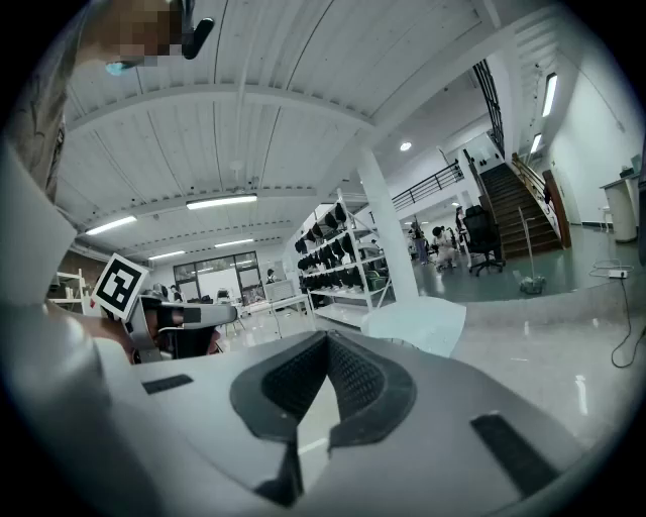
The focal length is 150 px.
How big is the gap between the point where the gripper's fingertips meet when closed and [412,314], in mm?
927

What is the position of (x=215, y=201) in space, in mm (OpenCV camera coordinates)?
(-1807, -925, 2105)

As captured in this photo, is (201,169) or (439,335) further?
(201,169)

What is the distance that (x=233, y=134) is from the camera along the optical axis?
1.42m

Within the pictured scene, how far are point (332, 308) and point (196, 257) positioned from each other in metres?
4.97

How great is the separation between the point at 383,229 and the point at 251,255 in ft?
15.33

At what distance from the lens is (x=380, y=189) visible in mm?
1884

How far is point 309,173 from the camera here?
2689mm

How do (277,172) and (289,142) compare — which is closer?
(289,142)

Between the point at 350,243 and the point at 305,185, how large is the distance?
1993mm

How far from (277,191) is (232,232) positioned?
2.22 m

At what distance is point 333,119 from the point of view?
1600 millimetres

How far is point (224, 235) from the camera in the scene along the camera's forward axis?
4.02 m

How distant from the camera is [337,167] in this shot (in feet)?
8.07

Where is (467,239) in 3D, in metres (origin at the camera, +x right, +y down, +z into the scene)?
(2.512, -0.326, 2.155)

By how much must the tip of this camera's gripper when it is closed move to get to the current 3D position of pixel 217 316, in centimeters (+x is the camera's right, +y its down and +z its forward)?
(-13.6, 2.4, 6.3)

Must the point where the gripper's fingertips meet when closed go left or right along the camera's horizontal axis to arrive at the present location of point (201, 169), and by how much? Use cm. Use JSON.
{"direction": "left", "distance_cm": 184.8}

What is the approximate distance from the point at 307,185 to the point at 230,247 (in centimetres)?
370.5

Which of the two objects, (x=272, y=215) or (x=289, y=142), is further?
(x=272, y=215)

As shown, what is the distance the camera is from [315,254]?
2692 mm

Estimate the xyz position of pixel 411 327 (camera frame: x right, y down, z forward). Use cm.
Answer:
(43.0, 35.3, 68.4)

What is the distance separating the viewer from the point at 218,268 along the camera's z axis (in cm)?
479.6

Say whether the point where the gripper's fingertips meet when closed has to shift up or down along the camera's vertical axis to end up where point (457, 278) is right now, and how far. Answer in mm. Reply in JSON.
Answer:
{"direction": "down", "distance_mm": 309}

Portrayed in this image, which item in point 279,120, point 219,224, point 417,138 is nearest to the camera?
point 279,120

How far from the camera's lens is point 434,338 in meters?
0.57

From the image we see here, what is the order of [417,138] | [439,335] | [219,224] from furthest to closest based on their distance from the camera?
[417,138] → [219,224] → [439,335]

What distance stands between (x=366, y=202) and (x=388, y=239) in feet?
2.24
